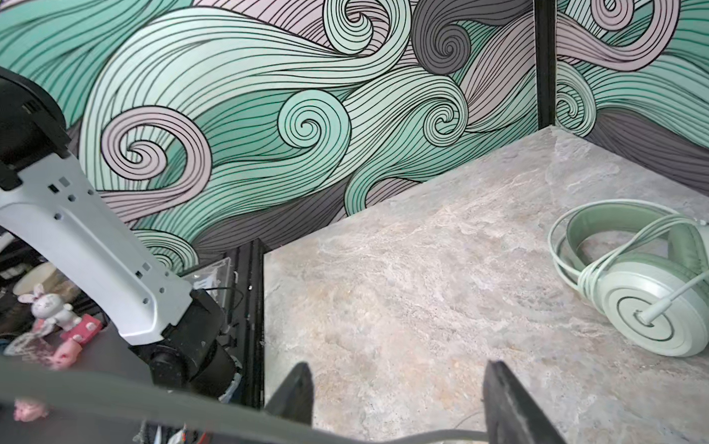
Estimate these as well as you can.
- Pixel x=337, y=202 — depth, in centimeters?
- 78.8 cm
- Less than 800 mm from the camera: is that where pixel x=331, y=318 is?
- Yes
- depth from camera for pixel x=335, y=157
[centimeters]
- 73.2 cm
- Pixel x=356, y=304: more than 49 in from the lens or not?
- No
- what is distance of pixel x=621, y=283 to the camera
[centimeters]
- 33.4 cm
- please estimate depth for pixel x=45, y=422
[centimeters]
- 60.1 cm
